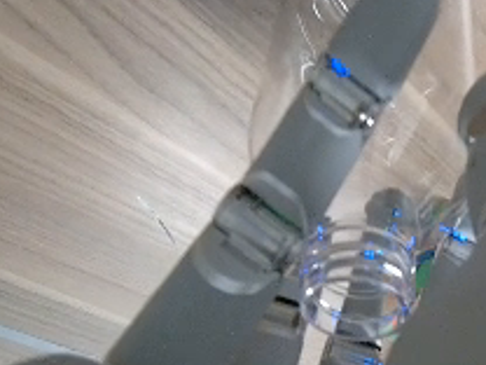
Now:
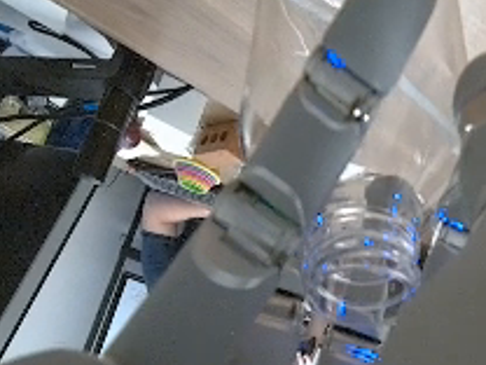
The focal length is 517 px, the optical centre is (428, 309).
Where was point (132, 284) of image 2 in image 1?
out of view
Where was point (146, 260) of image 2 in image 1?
out of view
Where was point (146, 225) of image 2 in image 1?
out of view
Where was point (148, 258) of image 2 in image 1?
out of view
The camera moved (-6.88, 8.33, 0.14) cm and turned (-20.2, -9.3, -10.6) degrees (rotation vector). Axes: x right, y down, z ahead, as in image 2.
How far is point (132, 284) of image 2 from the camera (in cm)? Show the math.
Same point in image 1: out of view, so can't triangulate
Estimated depth ≈ 191.6 cm
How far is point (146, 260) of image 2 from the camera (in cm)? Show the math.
Same point in image 1: out of view, so can't triangulate
Estimated depth ≈ 169.3 cm
